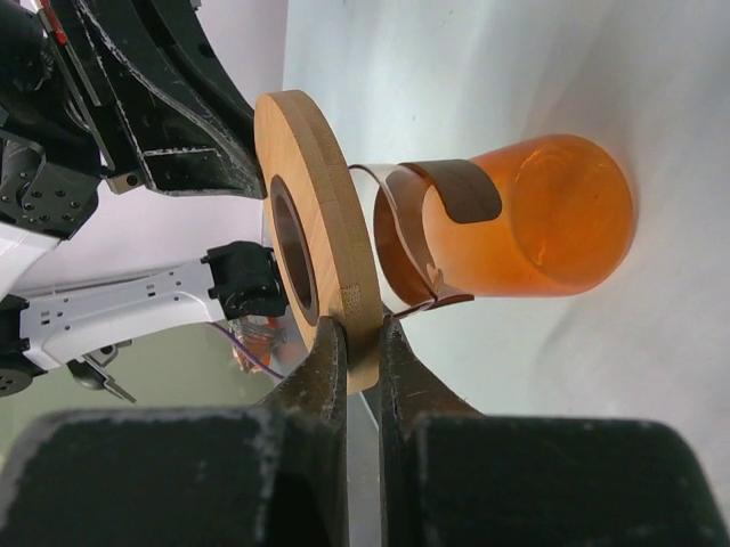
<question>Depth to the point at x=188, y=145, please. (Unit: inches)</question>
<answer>Roughly 9.1 in from the viewpoint.</answer>
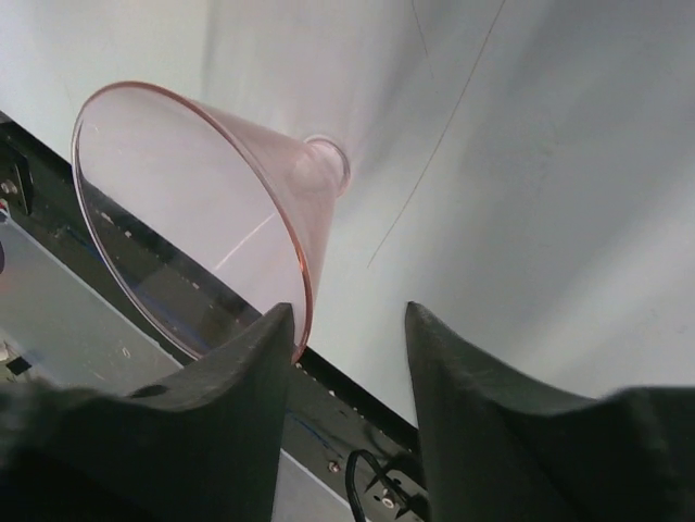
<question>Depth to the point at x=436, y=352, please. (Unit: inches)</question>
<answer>Roughly 3.9 in from the viewpoint.</answer>
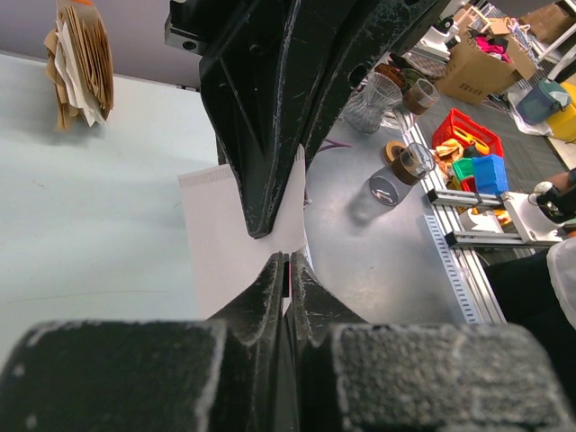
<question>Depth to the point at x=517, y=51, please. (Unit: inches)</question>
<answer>Roughly 123.8 in from the viewpoint.</answer>
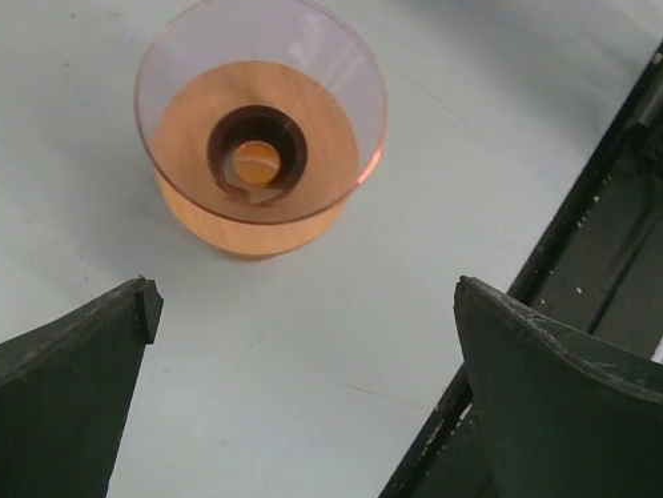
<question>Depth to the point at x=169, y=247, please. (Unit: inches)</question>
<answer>Roughly 16.6 in from the viewpoint.</answer>
